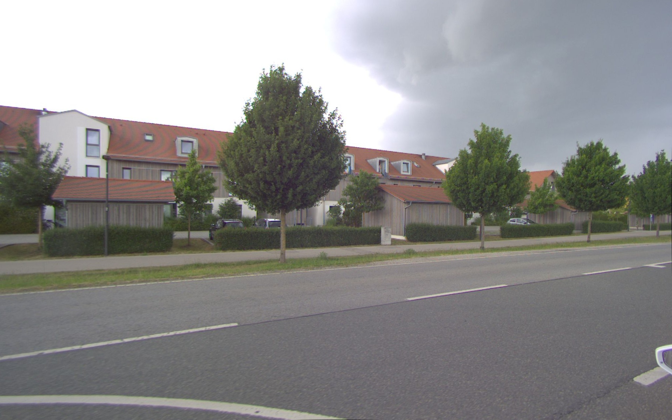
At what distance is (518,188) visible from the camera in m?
18.1

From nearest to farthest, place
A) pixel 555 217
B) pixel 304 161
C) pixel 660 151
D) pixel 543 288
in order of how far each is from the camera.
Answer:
pixel 543 288 → pixel 304 161 → pixel 660 151 → pixel 555 217

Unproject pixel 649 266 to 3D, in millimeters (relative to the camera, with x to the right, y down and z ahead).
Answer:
(9092, 1512, 10074)

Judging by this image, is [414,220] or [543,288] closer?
[543,288]

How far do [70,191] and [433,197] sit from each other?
22.3 m

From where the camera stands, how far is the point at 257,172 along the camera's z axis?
11.6 meters

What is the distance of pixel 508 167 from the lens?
59.5 feet

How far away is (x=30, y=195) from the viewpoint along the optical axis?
53.4 feet

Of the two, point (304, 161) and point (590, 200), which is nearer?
point (304, 161)

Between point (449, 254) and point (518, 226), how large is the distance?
21058mm

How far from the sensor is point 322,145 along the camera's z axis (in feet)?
41.2

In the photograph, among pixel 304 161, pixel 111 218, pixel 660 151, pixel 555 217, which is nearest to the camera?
pixel 304 161

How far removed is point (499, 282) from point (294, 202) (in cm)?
762

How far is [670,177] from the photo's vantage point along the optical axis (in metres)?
30.4

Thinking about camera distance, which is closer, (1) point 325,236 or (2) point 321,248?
(2) point 321,248

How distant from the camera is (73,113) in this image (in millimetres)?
27598

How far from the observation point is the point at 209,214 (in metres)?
30.5

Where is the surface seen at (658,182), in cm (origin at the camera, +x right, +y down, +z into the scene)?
(2808, -252, 3027)

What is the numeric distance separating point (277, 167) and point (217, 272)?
4171 mm

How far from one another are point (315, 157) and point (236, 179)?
10.6 ft

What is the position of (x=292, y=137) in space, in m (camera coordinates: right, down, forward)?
(-1.55, -2.41, 11.51)

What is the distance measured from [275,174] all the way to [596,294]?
29.9ft

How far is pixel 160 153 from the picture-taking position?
30.5m
